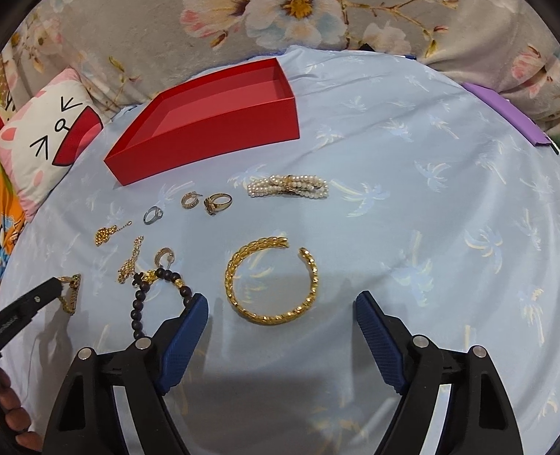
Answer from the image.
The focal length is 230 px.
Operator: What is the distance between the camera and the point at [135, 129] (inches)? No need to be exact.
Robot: 11
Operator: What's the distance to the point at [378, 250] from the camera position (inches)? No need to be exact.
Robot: 5
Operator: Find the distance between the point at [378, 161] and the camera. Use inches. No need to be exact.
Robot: 8
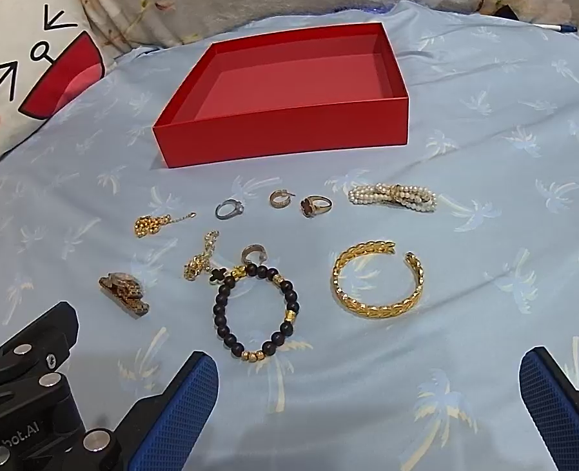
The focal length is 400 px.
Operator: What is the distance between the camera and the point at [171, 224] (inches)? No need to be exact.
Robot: 13
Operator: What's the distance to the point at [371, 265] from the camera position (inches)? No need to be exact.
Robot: 10
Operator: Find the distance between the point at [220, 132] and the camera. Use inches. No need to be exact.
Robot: 14
